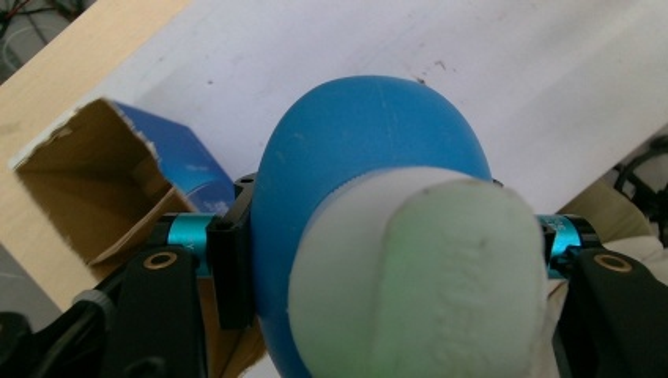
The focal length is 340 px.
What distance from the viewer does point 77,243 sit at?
0.290m

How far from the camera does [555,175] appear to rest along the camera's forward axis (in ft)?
1.423

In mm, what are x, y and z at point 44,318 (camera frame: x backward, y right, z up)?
(-1335, -1134, -517)

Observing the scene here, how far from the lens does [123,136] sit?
351mm

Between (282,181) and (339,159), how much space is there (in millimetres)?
16

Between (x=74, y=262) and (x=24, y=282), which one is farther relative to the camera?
(x=24, y=282)

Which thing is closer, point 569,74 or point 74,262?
point 569,74

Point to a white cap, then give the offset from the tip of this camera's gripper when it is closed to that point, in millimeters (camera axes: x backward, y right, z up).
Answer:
(418, 276), offset (60, 2, -7)

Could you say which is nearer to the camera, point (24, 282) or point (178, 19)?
point (178, 19)

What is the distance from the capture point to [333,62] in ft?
1.409

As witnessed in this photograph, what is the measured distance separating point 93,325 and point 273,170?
0.050 metres

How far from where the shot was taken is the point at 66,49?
0.449m

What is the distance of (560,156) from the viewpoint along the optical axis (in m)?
0.433

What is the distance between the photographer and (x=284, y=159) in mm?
87

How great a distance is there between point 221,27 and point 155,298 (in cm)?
44.3

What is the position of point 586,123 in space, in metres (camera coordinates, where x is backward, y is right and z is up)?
(-0.433, 0.326, 0.082)

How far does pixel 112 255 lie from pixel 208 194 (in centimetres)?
9.5

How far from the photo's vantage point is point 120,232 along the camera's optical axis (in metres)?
0.350
